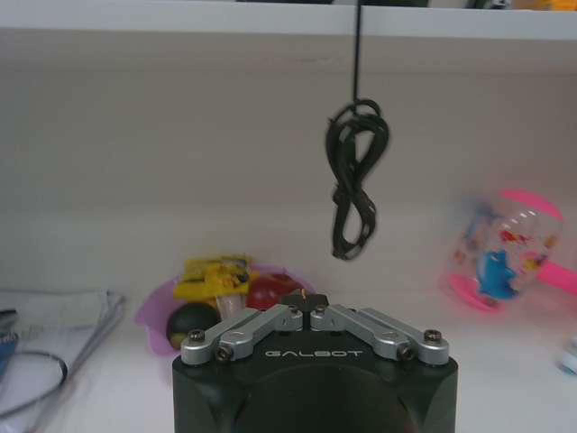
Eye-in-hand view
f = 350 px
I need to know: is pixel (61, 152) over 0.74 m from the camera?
no
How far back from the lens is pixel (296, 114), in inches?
18.6
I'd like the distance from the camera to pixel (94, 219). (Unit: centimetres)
49.4
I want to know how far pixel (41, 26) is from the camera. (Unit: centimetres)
21.9
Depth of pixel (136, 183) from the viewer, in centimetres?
48.3
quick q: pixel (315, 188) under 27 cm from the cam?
no
